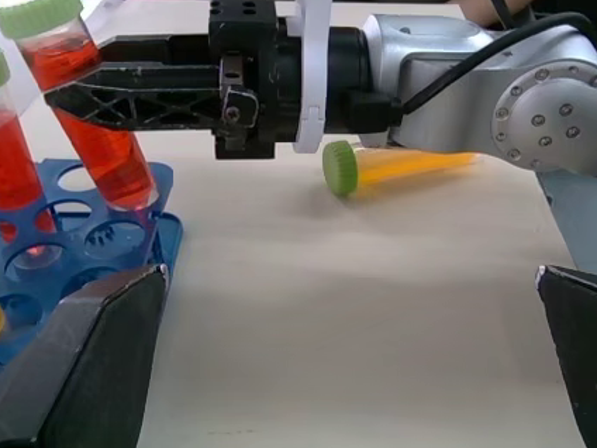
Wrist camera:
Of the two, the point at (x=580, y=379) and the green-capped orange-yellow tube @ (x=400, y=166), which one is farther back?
green-capped orange-yellow tube @ (x=400, y=166)
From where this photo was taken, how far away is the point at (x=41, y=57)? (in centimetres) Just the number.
22.6
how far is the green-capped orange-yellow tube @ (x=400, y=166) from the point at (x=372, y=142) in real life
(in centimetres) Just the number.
10.7
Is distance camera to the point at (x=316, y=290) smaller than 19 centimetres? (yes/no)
No.
